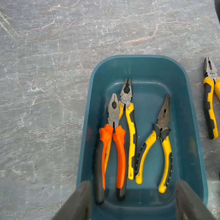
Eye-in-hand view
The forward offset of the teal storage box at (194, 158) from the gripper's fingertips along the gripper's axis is 93 millimetres.
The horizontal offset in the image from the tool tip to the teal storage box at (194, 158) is 92 millimetres to the right.
